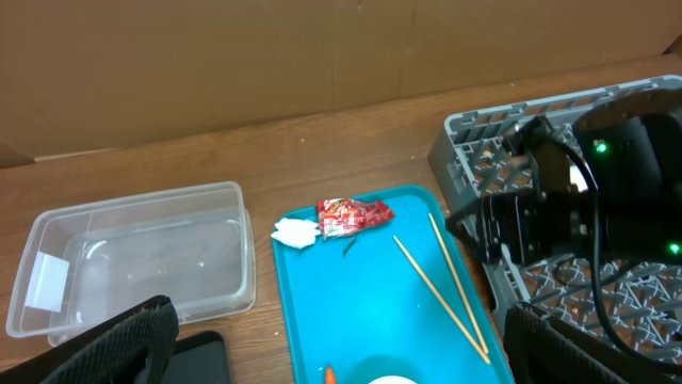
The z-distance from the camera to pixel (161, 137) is 28.4in.
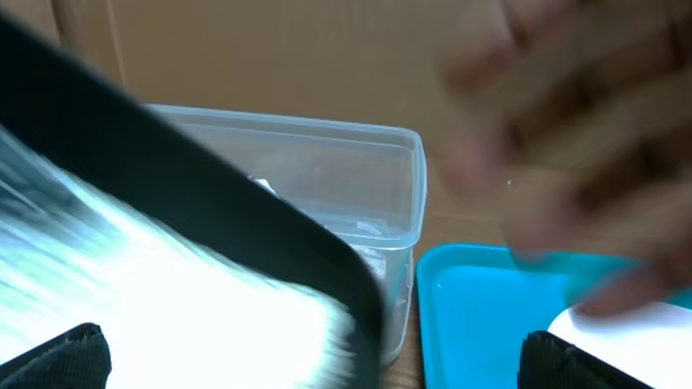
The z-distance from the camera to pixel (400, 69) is 22.8in.
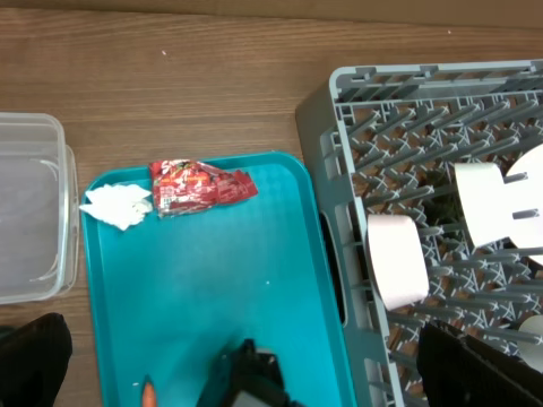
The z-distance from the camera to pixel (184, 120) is 20.0in.
